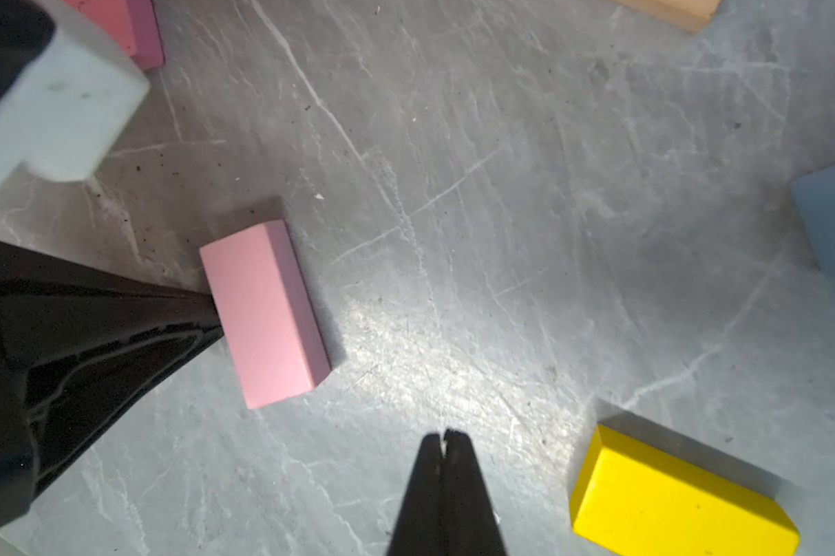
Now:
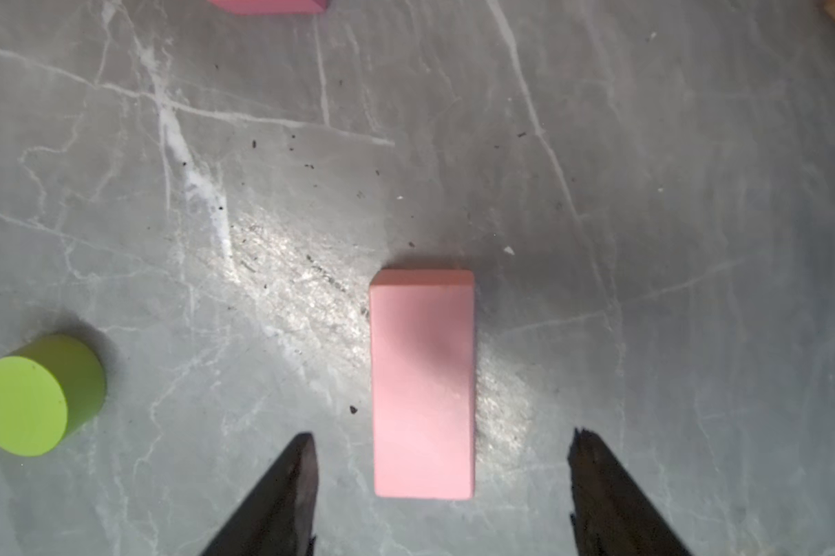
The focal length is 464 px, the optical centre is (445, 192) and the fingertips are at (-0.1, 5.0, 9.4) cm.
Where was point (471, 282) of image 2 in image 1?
[286, 226]
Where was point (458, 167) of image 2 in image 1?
[271, 144]
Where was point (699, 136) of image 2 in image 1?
[431, 70]
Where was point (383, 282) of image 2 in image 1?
[215, 240]
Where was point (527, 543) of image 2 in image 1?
[390, 438]
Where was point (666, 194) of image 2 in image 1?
[419, 121]
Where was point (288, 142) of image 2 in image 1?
[158, 160]
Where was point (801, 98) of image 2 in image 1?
[496, 19]
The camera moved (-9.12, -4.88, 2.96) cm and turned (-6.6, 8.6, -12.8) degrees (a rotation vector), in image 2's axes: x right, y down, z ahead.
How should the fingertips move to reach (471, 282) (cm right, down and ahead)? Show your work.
Same point in image 1: (286, 226)
Lens distortion: small
Corrected for the turn = (286, 226) rotated by (6.6, -8.6, 12.8) degrees = (205, 127)
Shift in x = 205 - 471 = -266 px
Pixels from centre = 205 - 445 = -240 px
Depth = (focal length * move right - pixels from centre * move ahead) / shift = (464 * (-9.12) - (-240) * 2.96) / (-266) = (-4231.68 - (-710.4)) / (-266) = -3521.28 / (-266) = 13.2 cm
Right of the camera: about 0.7 cm
Down from the camera: about 2.4 cm
Offset = (right, down, depth) - fingertips = (0.7, 2.4, 13.2) - (-0.1, 5.0, 9.4) = (0.8, -2.6, 3.8) cm
Between the fingers? no
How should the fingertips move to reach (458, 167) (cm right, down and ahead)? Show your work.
Same point in image 1: (271, 144)
Lens distortion: small
Corrected for the turn = (271, 144) rotated by (6.6, -8.6, 12.8) degrees = (204, 34)
Shift in x = 204 - 458 = -254 px
Pixels from centre = 204 - 445 = -241 px
Depth = (focal length * move right - pixels from centre * move ahead) / shift = (464 * (-9.12) - (-241) * 2.96) / (-254) = (-4231.68 - (-713.36)) / (-254) = -3518.32 / (-254) = 13.9 cm
Right of the camera = (x - centre x) * depth / focal length = (458 - 445) * 13.9 / 464 = 0.4 cm
Down from the camera = (y - centre y) * depth / focal length = (167 - 192) * 13.9 / 464 = -0.7 cm
Offset = (right, down, depth) - fingertips = (0.4, -0.7, 13.9) - (-0.1, 5.0, 9.4) = (0.5, -5.7, 4.5) cm
Between the fingers? no
